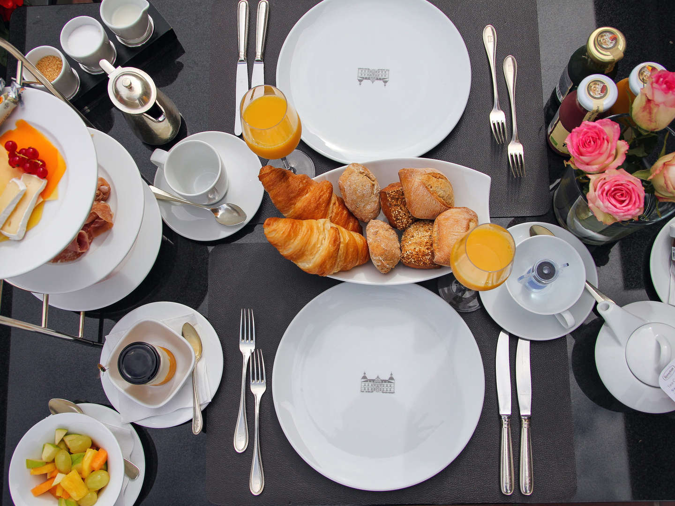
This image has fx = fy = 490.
Prompt: Can you measure the dinner knife @ (504,413) to the white dinner plate @ (377,386)?
Response: ~16.8 centimetres.

Prompt: The silver fork with tines @ (246,355) from the dinner fork @ (258,394), distance?
Response: ~5.5 centimetres.

Prompt: i need the depth for the dinner knife @ (504,413)
Response: ~64.0 centimetres.

Prompt: From the viewpoint of this shot, is the white dinner plate @ (377,386) under 40 centimetres away?
Response: No.

Prompt: The silver fork with tines @ (246,355) closer than 30 centimetres to the lens?
Response: No.

